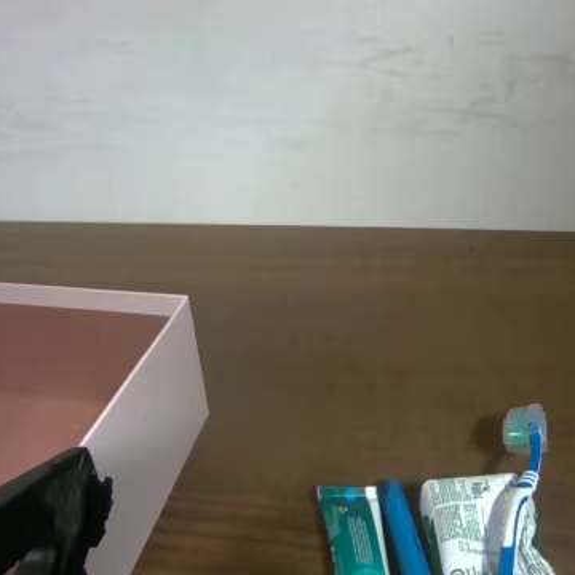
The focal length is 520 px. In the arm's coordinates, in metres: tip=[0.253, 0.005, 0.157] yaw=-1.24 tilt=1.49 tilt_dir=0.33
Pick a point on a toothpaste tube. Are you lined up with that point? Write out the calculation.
Toothpaste tube: pixel (348, 503)
Spot straight below the gripper: below the image
Gap right in the image ≈ 0.000 m
Gap up in the image ≈ 0.118 m
Image right, in the arm's axes = (cos(yaw), sin(yaw)) = (cos(-1.24), sin(-1.24)) = (0.325, -0.946)
Image up, in the arm's axes = (-sin(yaw), cos(yaw)) = (0.946, 0.325)
Move = gap right · image right + gap up · image up = 0.000 · (0.325, -0.946) + 0.118 · (0.946, 0.325) = (0.112, 0.038) m
Target = tip + move = (0.253, 0.005) + (0.112, 0.038) = (0.365, 0.043) m
Distance to move = √(0.112² + 0.038²) = 0.118 m
Lined up (within 0.02 m)? 0.118 ≥ 0.02, so no
